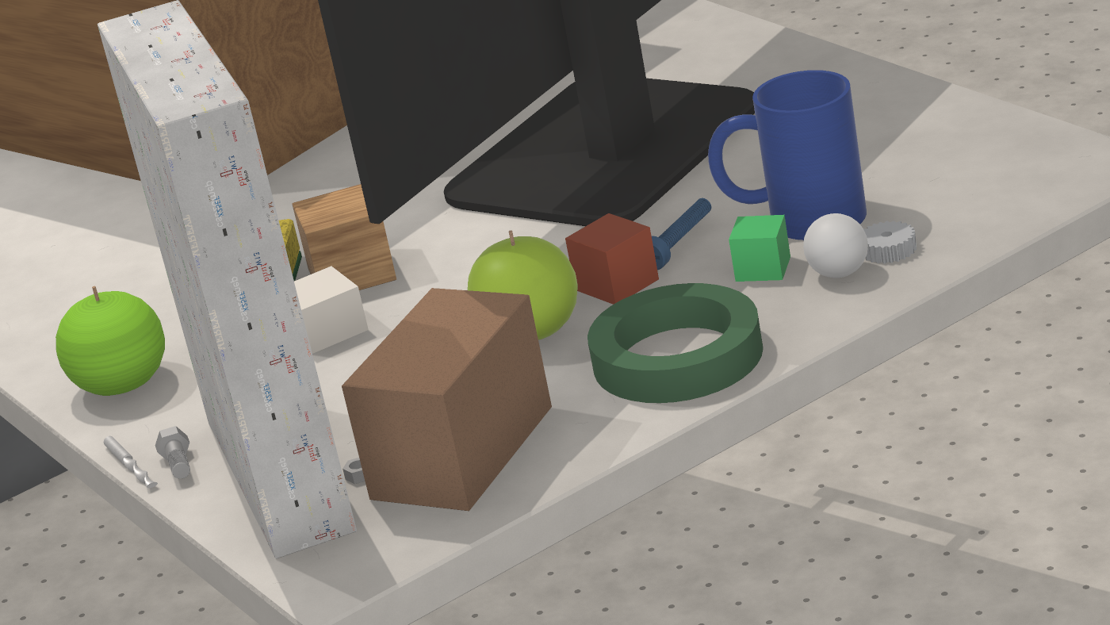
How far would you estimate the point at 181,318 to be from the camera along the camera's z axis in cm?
164.7

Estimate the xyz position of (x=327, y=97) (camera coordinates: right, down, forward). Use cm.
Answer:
(-18.2, -17.2, 206.6)

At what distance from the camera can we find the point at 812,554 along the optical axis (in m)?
2.830

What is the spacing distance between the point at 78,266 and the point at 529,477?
1.722 ft

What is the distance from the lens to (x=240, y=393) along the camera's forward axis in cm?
148.8

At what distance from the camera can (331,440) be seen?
1.521 meters

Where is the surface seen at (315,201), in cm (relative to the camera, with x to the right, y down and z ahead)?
(-17.0, -7.9, 184.1)

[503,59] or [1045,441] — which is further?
[1045,441]

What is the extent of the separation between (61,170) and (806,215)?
0.672 metres

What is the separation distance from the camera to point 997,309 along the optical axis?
3.222 metres

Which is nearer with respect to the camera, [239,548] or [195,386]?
[239,548]

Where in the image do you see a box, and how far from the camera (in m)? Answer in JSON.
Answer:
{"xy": [448, 398], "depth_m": 1.517}

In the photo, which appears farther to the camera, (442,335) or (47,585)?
(47,585)

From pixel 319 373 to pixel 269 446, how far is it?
0.750 ft

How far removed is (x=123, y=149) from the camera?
2.058 m

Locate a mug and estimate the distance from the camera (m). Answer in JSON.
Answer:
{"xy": [800, 150], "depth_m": 1.744}

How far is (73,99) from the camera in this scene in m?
2.069

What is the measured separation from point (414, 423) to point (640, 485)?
15.0 centimetres

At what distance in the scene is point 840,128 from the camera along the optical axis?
1744mm
